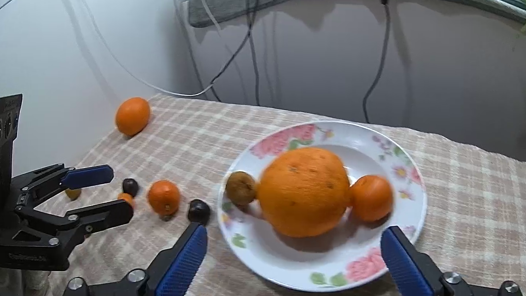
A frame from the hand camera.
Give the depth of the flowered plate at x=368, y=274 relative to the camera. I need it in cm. 13.7 cm
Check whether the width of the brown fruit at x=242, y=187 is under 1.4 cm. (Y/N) N
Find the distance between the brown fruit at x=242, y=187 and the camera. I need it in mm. 188 mm
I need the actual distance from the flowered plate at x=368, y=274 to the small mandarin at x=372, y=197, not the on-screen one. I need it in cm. 5.9 cm
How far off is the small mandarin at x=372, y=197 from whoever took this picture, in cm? 17.2 cm
